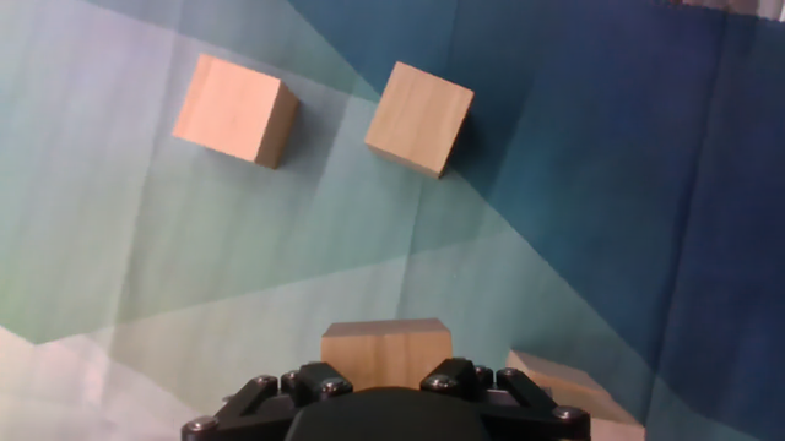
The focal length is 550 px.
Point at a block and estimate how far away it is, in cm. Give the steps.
Position in the image: (423, 104)
Edges: (400, 162), (436, 76)
Span in pixels = √((436 - 400)² + (162 - 76)²) = 93 px
True span ≈ 6.3 cm
Depth = focal length · true span / span in pixels = 550 · 6.3 / 93 = 37.3 cm
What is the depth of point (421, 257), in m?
0.434
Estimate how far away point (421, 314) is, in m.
0.434
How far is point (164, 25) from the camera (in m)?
0.438
